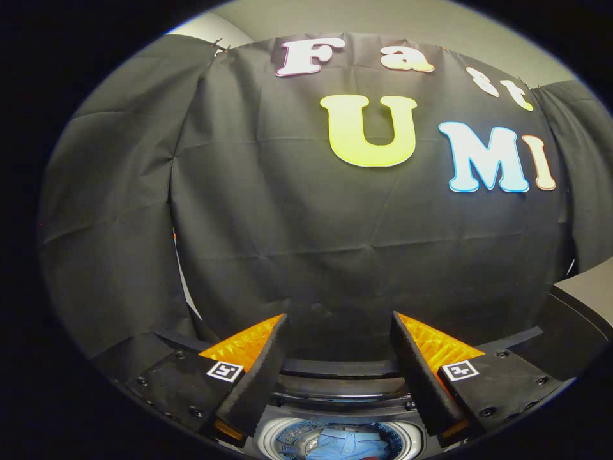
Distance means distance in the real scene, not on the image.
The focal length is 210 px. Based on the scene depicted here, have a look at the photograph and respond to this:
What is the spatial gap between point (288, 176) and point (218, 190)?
8.02 inches

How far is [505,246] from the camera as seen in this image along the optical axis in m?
0.487

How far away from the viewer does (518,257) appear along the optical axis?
46.8cm

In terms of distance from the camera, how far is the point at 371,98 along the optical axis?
0.546m

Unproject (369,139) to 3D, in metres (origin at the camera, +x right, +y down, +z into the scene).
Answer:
(0.179, -0.322, 0.566)

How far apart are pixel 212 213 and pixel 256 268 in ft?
0.711

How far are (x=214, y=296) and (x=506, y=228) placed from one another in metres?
0.999

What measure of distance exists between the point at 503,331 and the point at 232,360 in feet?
3.526

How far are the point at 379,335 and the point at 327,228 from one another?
459 mm

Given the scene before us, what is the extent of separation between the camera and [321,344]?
61.5cm

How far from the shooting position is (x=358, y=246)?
0.583 m

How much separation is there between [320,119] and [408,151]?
0.973 ft

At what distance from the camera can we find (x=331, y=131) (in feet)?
1.870

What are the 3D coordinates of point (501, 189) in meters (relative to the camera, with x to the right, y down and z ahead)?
(0.656, -0.177, 0.473)

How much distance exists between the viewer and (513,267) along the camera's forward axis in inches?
18.86

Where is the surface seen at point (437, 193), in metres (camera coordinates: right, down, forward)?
(0.396, -0.136, 0.543)

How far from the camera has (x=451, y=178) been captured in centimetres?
52.8

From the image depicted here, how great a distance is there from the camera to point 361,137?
56.5cm
